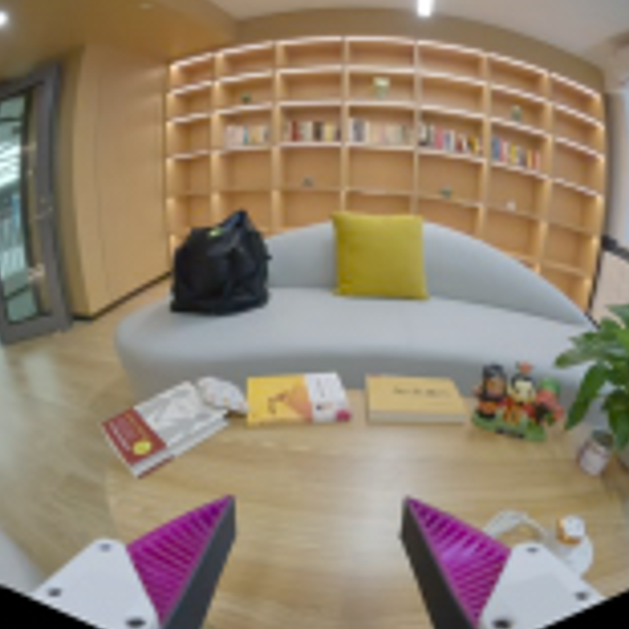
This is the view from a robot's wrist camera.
the table at [314, 525] range from camera:
434 mm
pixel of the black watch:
no black watch in this image
